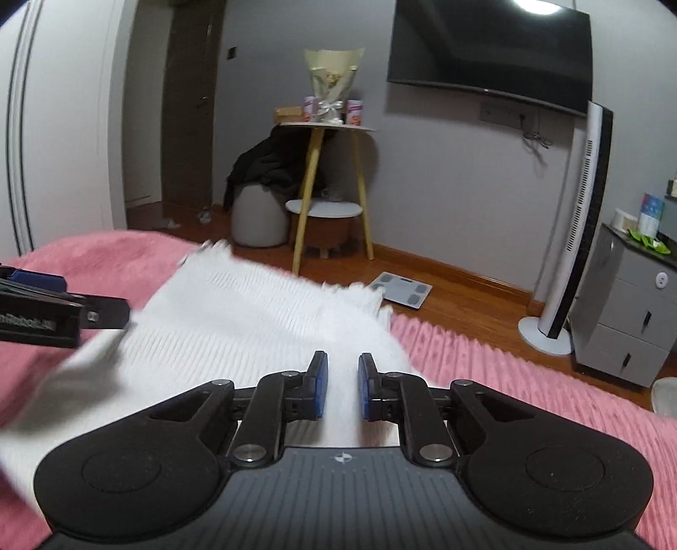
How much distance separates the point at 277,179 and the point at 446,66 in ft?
3.295

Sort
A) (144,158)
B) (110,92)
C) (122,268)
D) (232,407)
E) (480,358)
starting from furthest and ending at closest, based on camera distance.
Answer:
1. (144,158)
2. (110,92)
3. (122,268)
4. (480,358)
5. (232,407)

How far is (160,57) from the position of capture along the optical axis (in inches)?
82.63

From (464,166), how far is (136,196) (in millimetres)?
2972

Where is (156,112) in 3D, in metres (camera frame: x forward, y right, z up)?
(2.374, -1.847, 1.711)

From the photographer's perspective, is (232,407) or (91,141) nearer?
(232,407)

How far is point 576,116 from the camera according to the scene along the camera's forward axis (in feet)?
3.053

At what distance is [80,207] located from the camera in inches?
36.99

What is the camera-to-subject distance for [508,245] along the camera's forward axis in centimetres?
138.3

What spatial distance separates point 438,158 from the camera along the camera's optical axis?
4.627 ft

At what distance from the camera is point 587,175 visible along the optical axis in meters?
0.846

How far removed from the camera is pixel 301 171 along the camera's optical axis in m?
1.579

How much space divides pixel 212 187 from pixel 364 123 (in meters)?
1.426

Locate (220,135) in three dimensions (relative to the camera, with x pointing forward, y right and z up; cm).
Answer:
(209.3, -94.4, 114.6)

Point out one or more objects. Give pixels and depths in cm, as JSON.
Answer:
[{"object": "grey pouf", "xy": [258, 220], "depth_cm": 164.7}, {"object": "TV", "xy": [491, 46], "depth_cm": 96.9}, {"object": "bathroom scale", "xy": [402, 290], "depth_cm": 142.6}, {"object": "tower fan", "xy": [579, 228], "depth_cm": 92.4}]

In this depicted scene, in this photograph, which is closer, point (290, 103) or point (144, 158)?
point (290, 103)

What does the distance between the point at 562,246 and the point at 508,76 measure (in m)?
0.790

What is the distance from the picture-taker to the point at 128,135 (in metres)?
2.306
